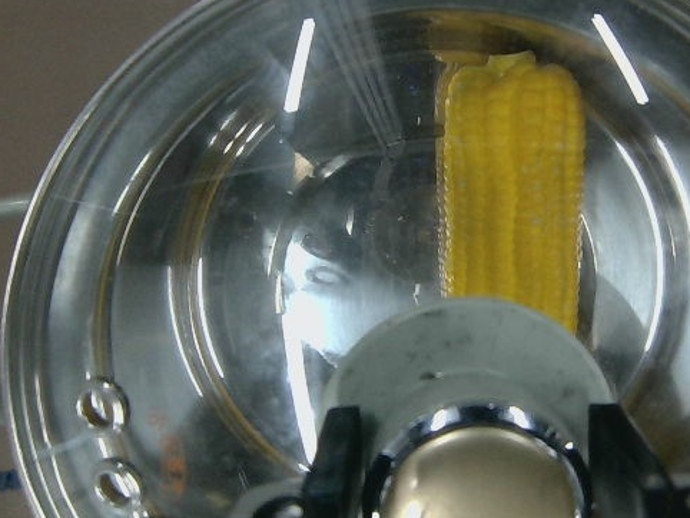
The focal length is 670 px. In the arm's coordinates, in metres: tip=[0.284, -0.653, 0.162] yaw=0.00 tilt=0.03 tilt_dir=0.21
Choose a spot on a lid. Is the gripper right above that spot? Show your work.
Lid: pixel (238, 213)
Where the gripper would land: (473, 441)
Gap right in the image ≈ -0.077 m
Gap up in the image ≈ 0.047 m
Image right, in the arm's axes = (cos(yaw), sin(yaw)) = (cos(0.00), sin(0.00)) = (1.000, 0.000)
Image up, in the arm's axes = (-sin(yaw), cos(yaw)) = (0.000, 1.000)
Move = gap right × image right + gap up × image up = -0.077 × (1.000, 0.000) + 0.047 × (0.000, 1.000) = (-0.077, 0.047) m
New position = tip + move = (0.284, -0.653) + (-0.077, 0.047) = (0.207, -0.606) m
Length of the move = √((-0.077)² + 0.047²) = 0.090 m
Lined up (within 0.02 m)? 0.090 ≥ 0.02, so no
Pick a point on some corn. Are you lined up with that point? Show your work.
Corn: pixel (514, 118)
Where the gripper would land: (473, 441)
Gap right in the image ≈ 0.019 m
Gap up in the image ≈ 0.079 m
Image right, in the arm's axes = (cos(yaw), sin(yaw)) = (cos(0.00), sin(0.00)) = (1.000, 0.000)
Image up, in the arm's axes = (-sin(yaw), cos(yaw)) = (0.000, 1.000)
Move = gap right × image right + gap up × image up = 0.019 × (1.000, 0.000) + 0.079 × (0.000, 1.000) = (0.019, 0.079) m
New position = tip + move = (0.284, -0.653) + (0.019, 0.079) = (0.303, -0.574) m
Length of the move = √(0.019² + 0.079²) = 0.081 m
Lined up (within 0.02 m)? 0.081 ≥ 0.02, so no
